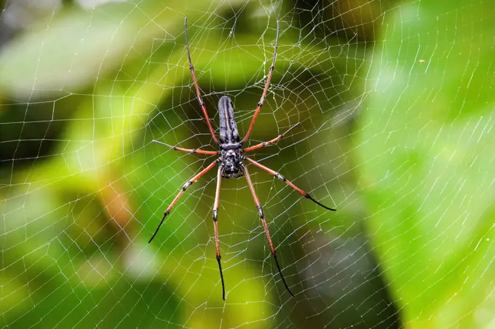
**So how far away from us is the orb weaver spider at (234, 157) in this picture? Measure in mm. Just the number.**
294

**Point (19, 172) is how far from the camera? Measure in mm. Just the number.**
262

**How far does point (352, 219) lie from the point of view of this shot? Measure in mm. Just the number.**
286

